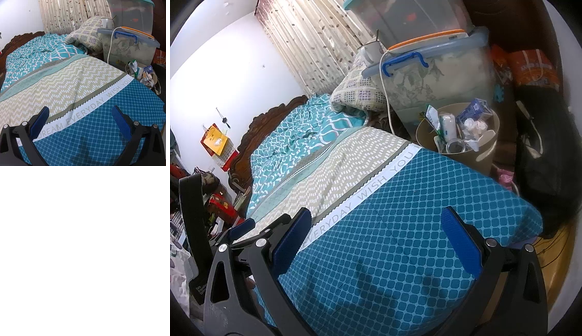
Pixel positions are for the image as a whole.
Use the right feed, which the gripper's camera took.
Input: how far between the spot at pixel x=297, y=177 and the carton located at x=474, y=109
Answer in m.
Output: 0.662 metres.
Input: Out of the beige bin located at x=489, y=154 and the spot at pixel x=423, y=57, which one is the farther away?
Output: The spot at pixel x=423, y=57.
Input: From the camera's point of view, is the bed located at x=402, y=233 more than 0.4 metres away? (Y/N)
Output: N.
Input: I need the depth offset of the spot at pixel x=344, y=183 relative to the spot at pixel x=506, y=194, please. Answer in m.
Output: 0.229 metres.
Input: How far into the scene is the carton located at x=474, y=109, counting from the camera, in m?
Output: 0.314 metres.
